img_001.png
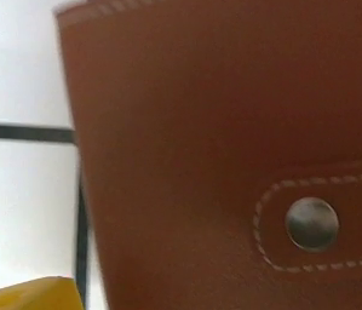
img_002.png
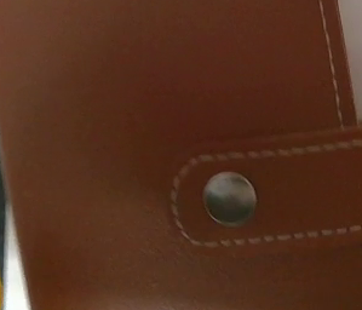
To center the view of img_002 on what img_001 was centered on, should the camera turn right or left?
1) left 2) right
1
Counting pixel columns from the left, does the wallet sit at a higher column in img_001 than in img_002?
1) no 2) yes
2
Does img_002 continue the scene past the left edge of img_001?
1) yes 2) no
2
